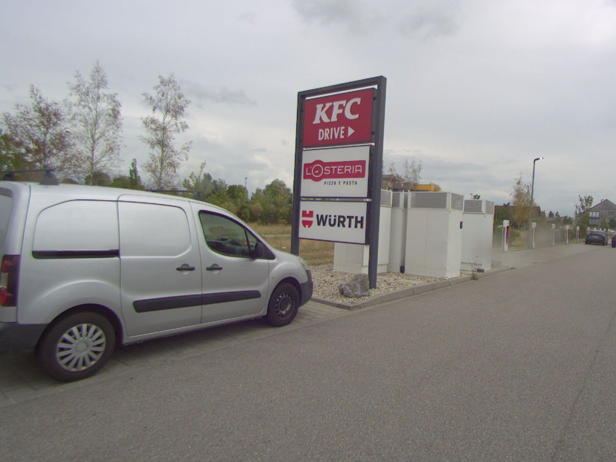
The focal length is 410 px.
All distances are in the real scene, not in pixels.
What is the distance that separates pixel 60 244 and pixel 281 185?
190 ft

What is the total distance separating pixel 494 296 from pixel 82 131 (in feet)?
80.1

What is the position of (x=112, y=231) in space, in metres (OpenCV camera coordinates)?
(-1.92, 0.00, 4.29)

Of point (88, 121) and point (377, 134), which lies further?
point (88, 121)

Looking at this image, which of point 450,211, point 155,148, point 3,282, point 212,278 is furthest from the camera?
point 155,148

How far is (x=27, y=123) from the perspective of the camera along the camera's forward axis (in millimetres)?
20357

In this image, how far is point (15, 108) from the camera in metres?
20.3

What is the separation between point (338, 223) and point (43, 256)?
6.12m

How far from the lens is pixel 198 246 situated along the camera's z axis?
5008 mm

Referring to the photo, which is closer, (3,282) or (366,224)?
(3,282)

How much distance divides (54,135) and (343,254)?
54.2 ft

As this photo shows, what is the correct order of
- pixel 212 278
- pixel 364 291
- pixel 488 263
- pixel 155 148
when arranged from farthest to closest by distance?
pixel 155 148, pixel 488 263, pixel 364 291, pixel 212 278

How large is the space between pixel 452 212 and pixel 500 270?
3.52 meters

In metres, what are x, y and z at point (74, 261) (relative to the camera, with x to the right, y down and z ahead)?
(-2.12, 0.27, 4.01)

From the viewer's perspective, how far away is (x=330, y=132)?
931 cm

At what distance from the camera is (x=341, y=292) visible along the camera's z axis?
26.3 ft

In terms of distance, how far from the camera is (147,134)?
25.6m

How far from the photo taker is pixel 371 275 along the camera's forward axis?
32.8 feet

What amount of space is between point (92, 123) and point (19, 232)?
25.1 metres

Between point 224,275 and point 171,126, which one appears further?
point 171,126

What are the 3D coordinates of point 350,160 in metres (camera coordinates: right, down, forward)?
(0.94, -1.47, 8.91)

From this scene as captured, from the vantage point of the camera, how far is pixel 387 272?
10636 mm

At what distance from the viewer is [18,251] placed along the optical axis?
3712 mm
